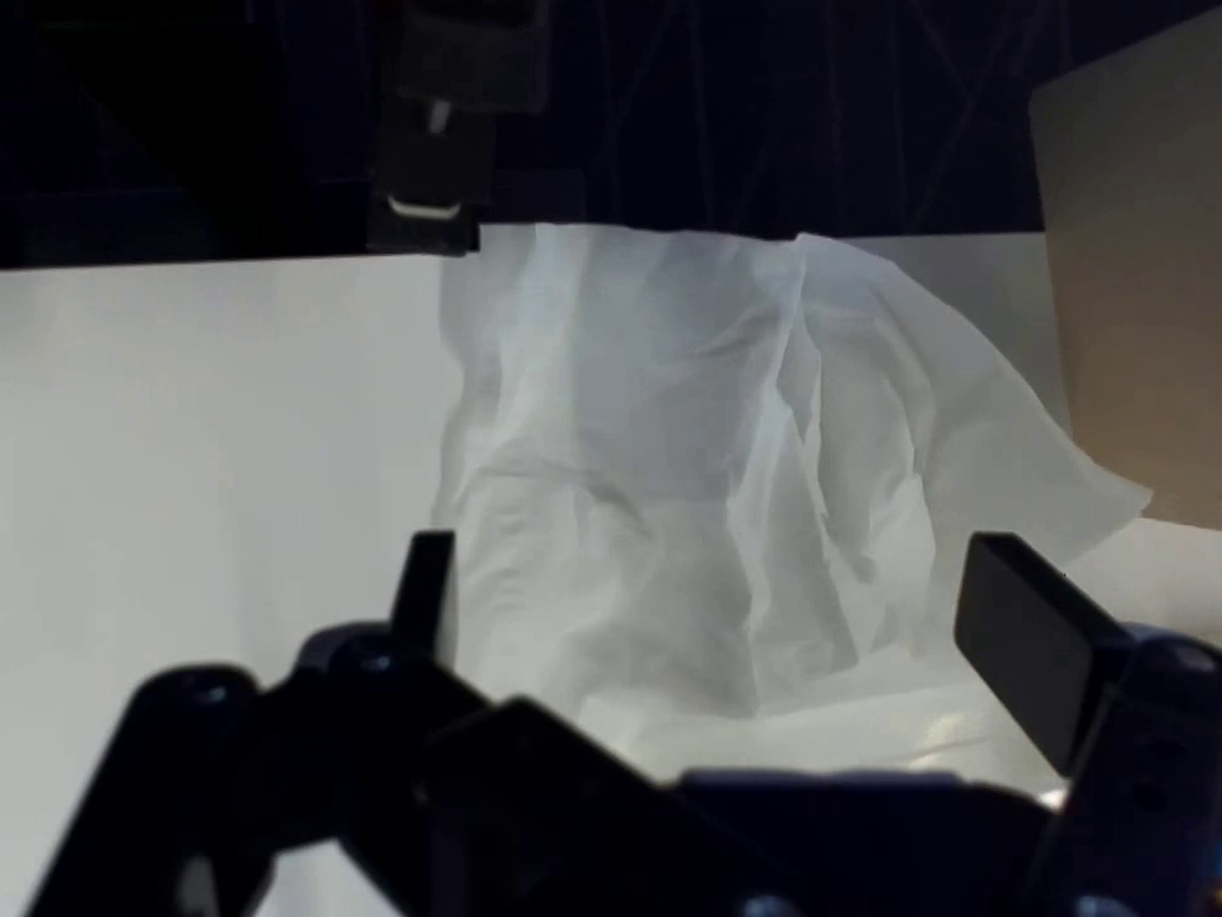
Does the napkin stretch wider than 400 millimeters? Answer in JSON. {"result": false}
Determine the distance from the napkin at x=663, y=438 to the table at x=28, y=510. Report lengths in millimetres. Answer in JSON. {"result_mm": 186}
